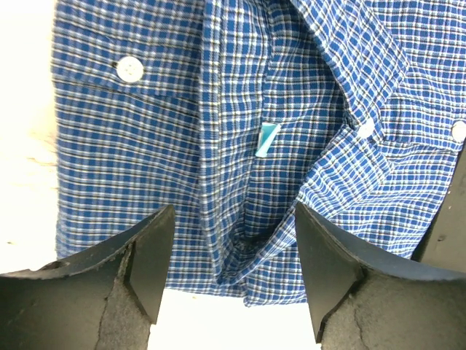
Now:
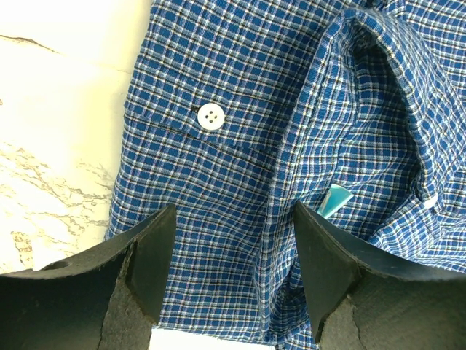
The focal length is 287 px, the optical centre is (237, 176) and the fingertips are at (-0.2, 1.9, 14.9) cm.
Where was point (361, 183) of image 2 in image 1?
[293, 120]
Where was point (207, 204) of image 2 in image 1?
[146, 158]
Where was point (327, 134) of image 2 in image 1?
[243, 70]
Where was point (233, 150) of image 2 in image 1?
[160, 101]
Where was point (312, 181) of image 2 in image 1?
[240, 119]
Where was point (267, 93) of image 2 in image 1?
[181, 40]
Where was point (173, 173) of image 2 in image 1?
[105, 128]
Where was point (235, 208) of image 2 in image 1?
[175, 160]
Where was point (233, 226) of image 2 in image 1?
[179, 180]
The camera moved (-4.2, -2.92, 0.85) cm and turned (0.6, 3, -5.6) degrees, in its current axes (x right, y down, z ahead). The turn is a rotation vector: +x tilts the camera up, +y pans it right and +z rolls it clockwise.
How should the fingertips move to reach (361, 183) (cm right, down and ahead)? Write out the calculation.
Same point in image 1: (293, 120)
Lens distortion: small
Corrected for the turn = (293, 120) rotated by (-0.6, -3, 5.6) degrees = (282, 129)
Shift in x = 282 - 361 = -79 px
Pixels from centre = 282 - 237 = 45 px
Depth = (focal length * move right - pixels from centre * move ahead) / shift = (287 * (-4.2) - 45 * 0.85) / (-79) = (-1205.4 - 38.25) / (-79) = -1243.65 / (-79) = 15.7 cm
Right of the camera = (x - centre x) * depth / focal length = (361 - 237) * 15.7 / 287 = 6.8 cm
Down from the camera = (y - centre y) * depth / focal length = (183 - 176) * 15.7 / 287 = 0.4 cm
Offset = (right, down, depth) - fingertips = (6.8, 0.4, 15.7) - (-0.2, 1.9, 14.9) = (7.0, -1.5, 0.8) cm
Is that point where the fingertips would close? no
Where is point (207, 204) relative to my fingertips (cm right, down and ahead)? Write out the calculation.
Same point in image 1: (146, 158)
Lens distortion: small
Corrected for the turn = (146, 158) rotated by (-0.6, -3, 5.6) degrees = (131, 151)
Shift in x = 131 - 207 = -76 px
Pixels from centre = 131 - 237 = -106 px
Depth = (focal length * move right - pixels from centre * move ahead) / shift = (287 * (-4.2) - (-106) * 0.85) / (-76) = (-1205.4 - (-90.1)) / (-76) = -1115.3 / (-76) = 14.7 cm
Right of the camera = (x - centre x) * depth / focal length = (207 - 237) * 14.7 / 287 = -1.5 cm
Down from the camera = (y - centre y) * depth / focal length = (204 - 176) * 14.7 / 287 = 1.4 cm
Offset = (right, down, depth) - fingertips = (-1.5, 1.4, 14.7) - (-0.2, 1.9, 14.9) = (-1.3, -0.5, -0.2) cm
Is that point where the fingertips would close? yes
